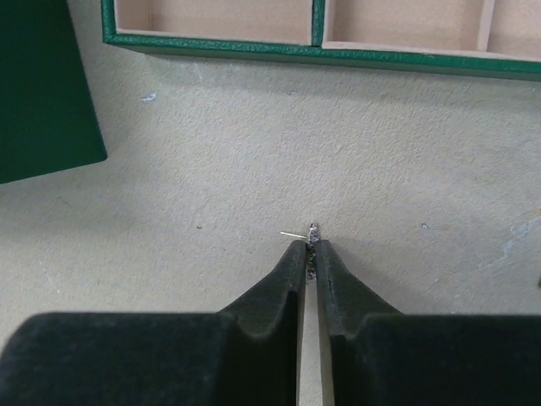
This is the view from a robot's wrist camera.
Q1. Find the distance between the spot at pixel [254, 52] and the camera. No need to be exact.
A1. 5 inches

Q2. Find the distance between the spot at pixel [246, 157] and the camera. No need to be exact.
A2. 6 inches

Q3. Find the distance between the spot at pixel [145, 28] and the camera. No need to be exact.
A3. 5 inches

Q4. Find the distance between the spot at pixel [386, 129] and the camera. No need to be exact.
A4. 5 inches

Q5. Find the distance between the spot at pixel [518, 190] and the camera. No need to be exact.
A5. 5 inches

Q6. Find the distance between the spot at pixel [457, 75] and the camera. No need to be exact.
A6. 5 inches

